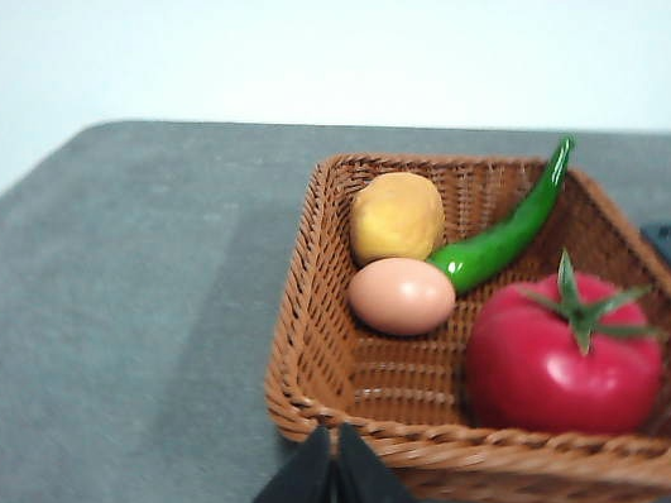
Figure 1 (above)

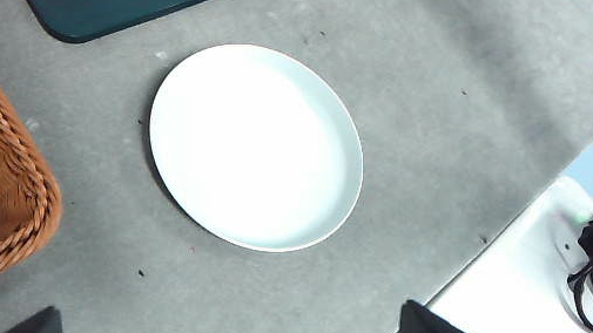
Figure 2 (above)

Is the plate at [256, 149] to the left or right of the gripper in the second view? right
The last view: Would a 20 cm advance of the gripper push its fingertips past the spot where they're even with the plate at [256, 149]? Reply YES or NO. NO
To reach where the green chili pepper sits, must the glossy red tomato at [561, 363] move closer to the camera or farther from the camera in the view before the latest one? farther
